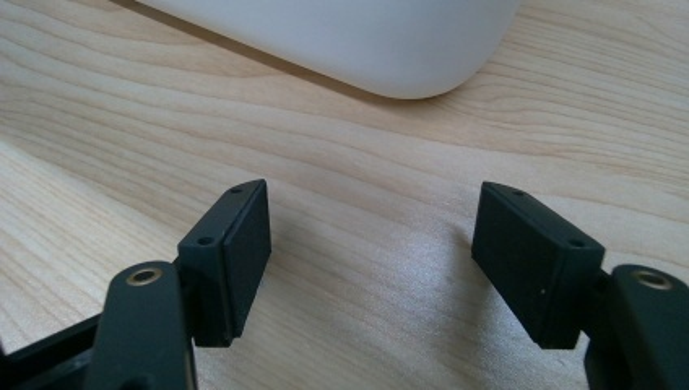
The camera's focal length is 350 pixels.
How far from the camera would you say the point at (619, 60) is (inches)? Use a full sentence.
=> The depth of the point at (619, 60) is 5.9 in.
Checking: how far is the point at (457, 26) from my camera right now (inches)? Use a full sentence.
=> The z-distance from the camera to the point at (457, 26) is 4.0 in.
Which is farther away in this picture, the point at (392, 366) or the point at (205, 260)? Use a full sentence.
=> Between the point at (392, 366) and the point at (205, 260), the greater distance from the camera belongs to the point at (392, 366).
